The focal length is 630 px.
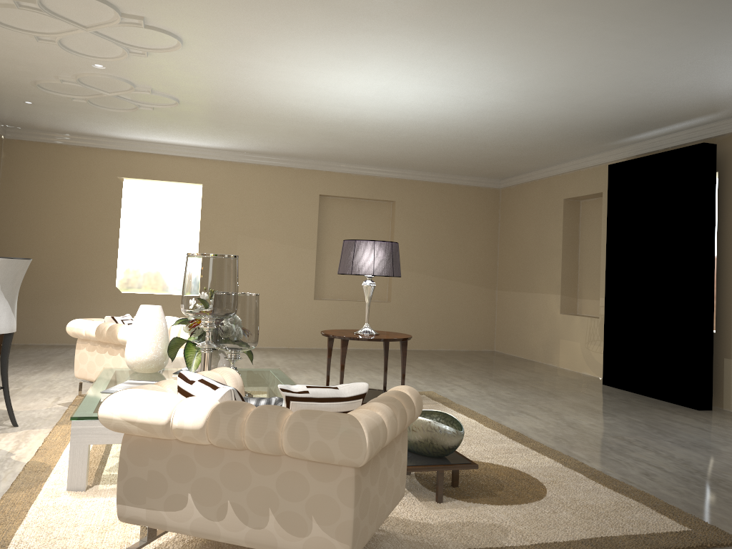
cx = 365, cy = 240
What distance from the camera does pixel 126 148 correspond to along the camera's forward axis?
736 centimetres

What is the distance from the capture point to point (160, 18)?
370 centimetres

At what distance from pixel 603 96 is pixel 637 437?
8.04ft

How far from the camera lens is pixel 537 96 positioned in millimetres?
4834

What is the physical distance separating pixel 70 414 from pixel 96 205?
13.0ft

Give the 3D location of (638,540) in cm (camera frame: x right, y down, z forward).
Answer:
(100, 109, 231)

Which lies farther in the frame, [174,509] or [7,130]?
[7,130]

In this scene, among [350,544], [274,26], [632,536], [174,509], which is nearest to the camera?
[350,544]

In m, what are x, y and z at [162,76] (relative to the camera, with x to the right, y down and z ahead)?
(-1.55, -1.25, 4.83)

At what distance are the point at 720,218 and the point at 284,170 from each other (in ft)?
15.8

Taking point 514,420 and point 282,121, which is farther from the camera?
point 282,121

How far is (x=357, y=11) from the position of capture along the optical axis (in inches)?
136

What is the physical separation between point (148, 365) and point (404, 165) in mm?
5075

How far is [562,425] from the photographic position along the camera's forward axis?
166 inches

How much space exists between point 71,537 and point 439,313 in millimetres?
6660

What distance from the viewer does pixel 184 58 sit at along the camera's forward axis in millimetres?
4394

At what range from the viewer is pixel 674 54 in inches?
152

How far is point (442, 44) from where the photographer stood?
3882 millimetres

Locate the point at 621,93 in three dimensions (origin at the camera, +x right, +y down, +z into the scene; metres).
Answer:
(1.88, -1.08, 4.66)

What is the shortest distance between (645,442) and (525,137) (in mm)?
3250

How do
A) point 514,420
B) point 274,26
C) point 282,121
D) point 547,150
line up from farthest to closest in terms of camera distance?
point 547,150 → point 282,121 → point 514,420 → point 274,26

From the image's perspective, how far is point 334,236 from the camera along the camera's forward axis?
823 centimetres

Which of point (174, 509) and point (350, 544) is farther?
point (174, 509)
